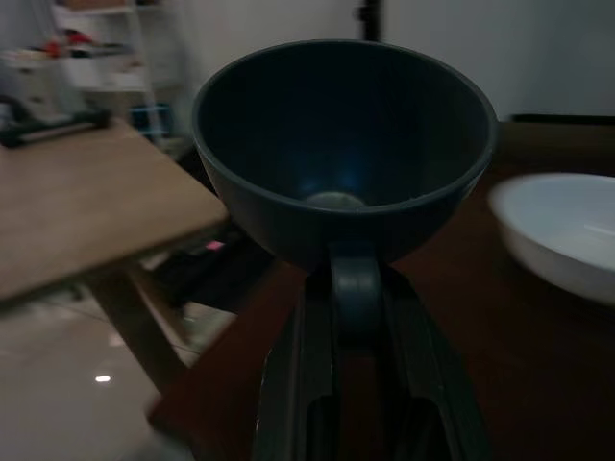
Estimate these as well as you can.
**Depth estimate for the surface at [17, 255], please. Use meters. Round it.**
About 0.40 m.

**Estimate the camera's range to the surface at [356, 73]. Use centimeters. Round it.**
About 15 cm.

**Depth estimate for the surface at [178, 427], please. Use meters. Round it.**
About 0.21 m.

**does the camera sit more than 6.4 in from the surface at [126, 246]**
Yes.

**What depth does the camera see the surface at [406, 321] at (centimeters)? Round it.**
About 8 cm.

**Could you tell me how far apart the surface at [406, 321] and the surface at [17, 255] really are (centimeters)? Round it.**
About 44 cm.

